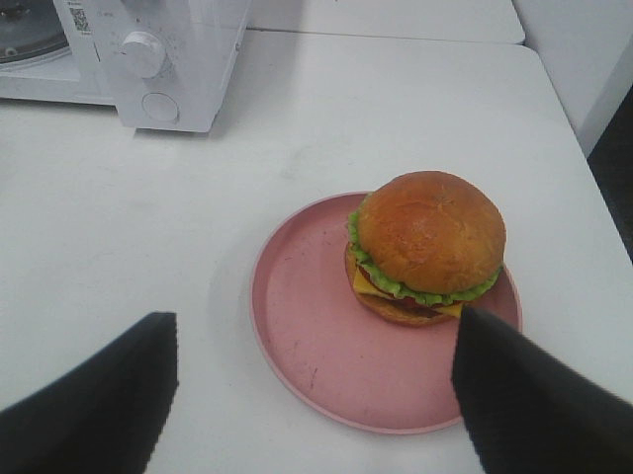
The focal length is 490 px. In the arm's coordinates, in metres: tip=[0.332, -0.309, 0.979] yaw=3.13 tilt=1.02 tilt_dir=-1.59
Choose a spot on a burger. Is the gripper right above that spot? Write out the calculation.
Burger: pixel (428, 247)
Spot straight below the gripper: below the image
Gap right in the image ≈ 0.082 m
Gap up in the image ≈ 0.135 m
Image right, in the arm's axes = (cos(yaw), sin(yaw)) = (cos(3.13), sin(3.13)) = (-1.000, 0.012)
Image up, in the arm's axes = (-sin(yaw), cos(yaw)) = (-0.012, -1.000)
Move = gap right × image right + gap up × image up = 0.082 × (-1.000, 0.012) + 0.135 × (-0.012, -1.000) = (-0.084, -0.134) m
Goal = tip + move = (0.332, -0.309) + (-0.084, -0.134) = (0.248, -0.443) m
Length of the move = √((-0.084)² + (-0.134)²) = 0.158 m
Lined up (within 0.02 m)? 0.158 ≥ 0.02, so no
